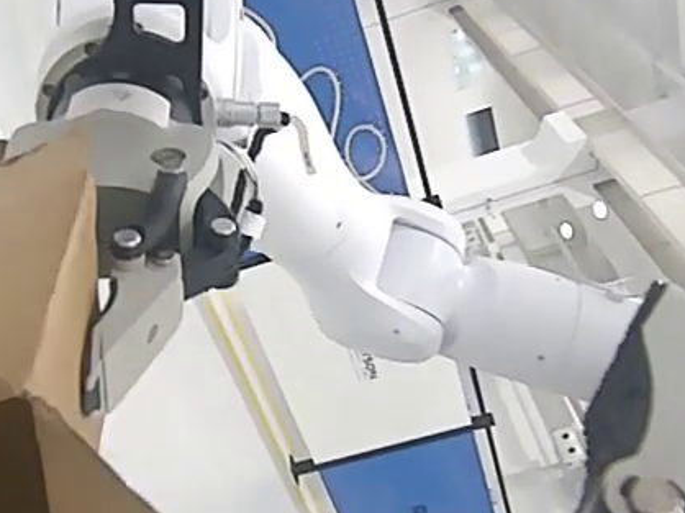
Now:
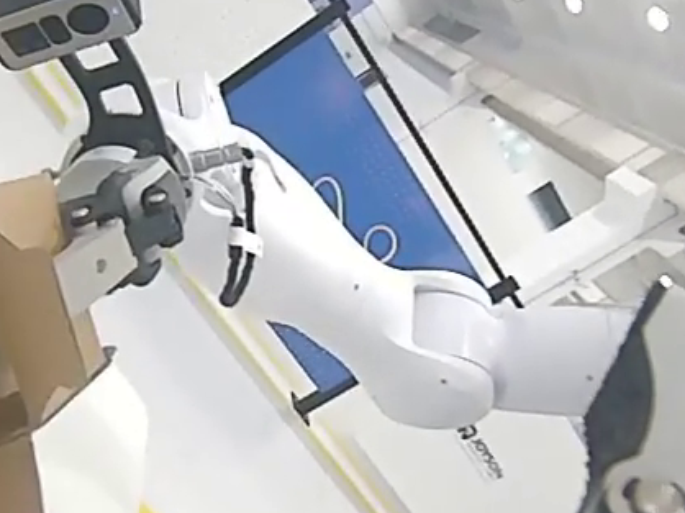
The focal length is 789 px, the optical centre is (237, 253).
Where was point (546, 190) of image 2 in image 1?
[484, 114]
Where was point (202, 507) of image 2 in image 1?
hidden
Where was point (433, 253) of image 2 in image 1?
[366, 154]
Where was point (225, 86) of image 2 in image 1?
out of view
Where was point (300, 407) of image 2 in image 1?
hidden
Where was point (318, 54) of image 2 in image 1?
out of view
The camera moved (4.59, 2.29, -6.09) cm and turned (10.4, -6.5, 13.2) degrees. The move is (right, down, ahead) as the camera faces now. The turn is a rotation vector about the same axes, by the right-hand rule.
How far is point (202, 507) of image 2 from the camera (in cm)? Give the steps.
In image 1: hidden, so can't triangulate
Depth by eye ≈ 232.2 cm
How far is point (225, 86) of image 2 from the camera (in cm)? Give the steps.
In image 1: out of view, so can't triangulate
Depth by eye ≈ 321.2 cm
